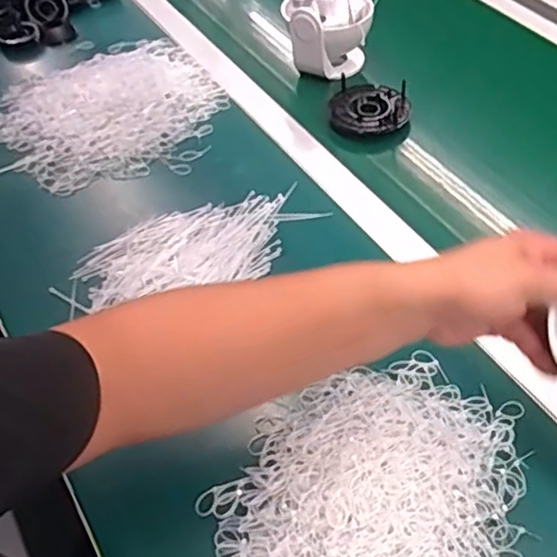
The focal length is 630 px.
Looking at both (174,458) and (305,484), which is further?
(174,458)

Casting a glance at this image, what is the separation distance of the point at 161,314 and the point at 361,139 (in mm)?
438

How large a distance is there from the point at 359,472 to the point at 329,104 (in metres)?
0.517

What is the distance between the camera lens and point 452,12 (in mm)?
841

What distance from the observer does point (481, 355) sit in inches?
21.27

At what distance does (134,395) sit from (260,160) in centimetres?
39.6

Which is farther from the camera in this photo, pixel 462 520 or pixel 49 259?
pixel 49 259

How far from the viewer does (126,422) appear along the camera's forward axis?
0.403 m

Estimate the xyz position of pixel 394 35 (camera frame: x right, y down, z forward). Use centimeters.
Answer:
(15.6, -32.0, 83.3)

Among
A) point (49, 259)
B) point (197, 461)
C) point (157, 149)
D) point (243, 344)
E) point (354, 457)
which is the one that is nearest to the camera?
point (243, 344)

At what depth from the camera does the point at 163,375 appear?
405 mm

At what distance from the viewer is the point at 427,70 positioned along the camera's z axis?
0.856 metres

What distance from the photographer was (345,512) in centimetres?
43.0

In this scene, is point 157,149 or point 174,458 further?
point 157,149

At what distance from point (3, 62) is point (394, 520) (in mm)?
845

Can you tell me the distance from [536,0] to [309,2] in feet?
1.306

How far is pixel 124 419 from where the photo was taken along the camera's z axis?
40.2cm

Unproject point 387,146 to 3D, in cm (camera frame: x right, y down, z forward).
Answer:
(13.5, -16.0, 76.7)

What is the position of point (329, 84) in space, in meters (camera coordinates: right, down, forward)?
(0.071, -0.257, 0.850)

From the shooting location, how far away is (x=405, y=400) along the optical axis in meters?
0.495

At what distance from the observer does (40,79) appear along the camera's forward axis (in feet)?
2.933

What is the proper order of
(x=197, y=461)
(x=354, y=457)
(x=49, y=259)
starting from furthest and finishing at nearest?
(x=49, y=259)
(x=197, y=461)
(x=354, y=457)

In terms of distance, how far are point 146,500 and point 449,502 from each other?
229 millimetres
